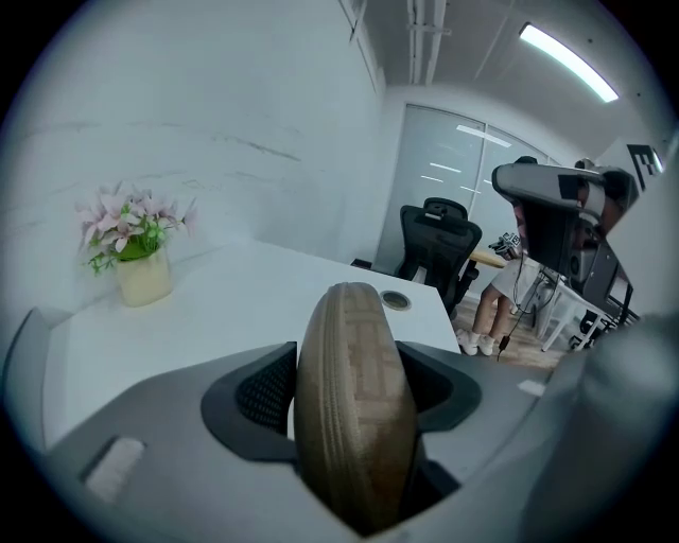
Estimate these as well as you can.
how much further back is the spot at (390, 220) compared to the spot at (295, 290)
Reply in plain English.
The gap is 170.6 cm.
